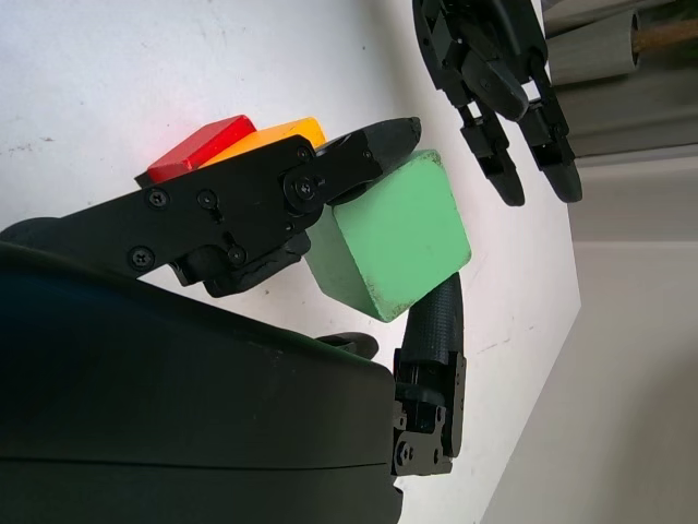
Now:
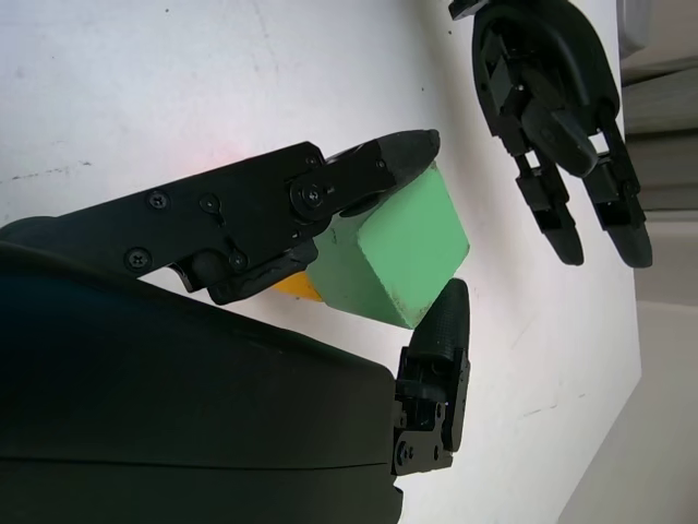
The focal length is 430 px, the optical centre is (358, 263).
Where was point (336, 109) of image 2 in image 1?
[285, 72]
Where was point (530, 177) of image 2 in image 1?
[473, 126]
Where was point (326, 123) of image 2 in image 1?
[277, 87]
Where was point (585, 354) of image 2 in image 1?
[531, 290]
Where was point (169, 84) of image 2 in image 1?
[120, 54]
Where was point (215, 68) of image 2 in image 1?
[163, 36]
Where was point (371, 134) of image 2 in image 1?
[320, 95]
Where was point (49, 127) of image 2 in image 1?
[4, 103]
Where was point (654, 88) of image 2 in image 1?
[575, 38]
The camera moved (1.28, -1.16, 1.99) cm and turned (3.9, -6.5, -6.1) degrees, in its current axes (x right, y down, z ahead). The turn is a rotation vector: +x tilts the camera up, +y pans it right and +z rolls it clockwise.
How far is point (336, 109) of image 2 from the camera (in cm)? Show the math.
Same point in image 1: (285, 72)
Lens distortion: small
Corrected for the turn = (285, 72) rotated by (-3.9, 6.5, 6.1) degrees = (354, 104)
Disparity in x = 354 - 336 = 18 px
Pixels from centre = 354 - 358 = -4 px
Depth = (focal length * move right - pixels from centre * move ahead) / disparity = (430 * 1.28 - (-4) * 1.99) / 18 = (550.4 - (-7.96)) / 18 = 558.36 / 18 = 31.0 cm
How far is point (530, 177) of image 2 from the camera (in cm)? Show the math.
Same point in image 1: (473, 126)
Lens distortion: small
Corrected for the turn = (473, 126) rotated by (-3.9, 6.5, 6.1) degrees = (537, 169)
Disparity in y = 169 - 177 = -8 px, too small to triangulate
Depth by eye: about 33.5 cm
